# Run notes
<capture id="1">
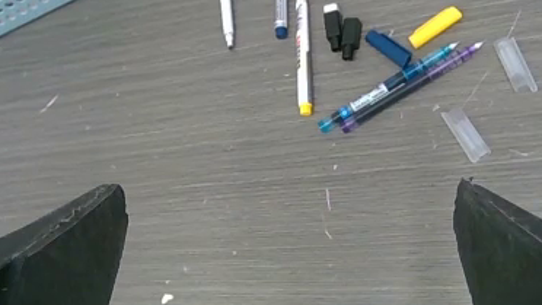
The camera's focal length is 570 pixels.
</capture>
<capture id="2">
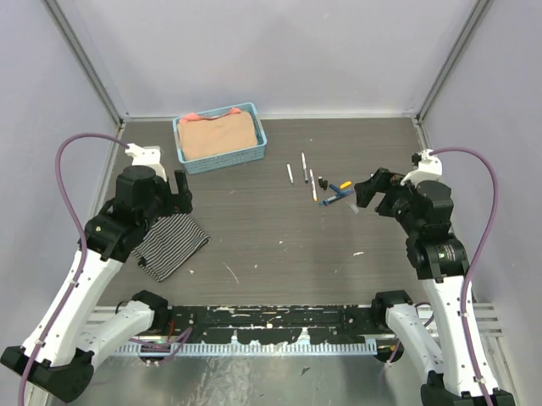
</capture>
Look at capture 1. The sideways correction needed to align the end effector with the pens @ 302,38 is 1.0cm to the right.
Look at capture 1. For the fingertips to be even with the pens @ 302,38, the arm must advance 27.5cm.
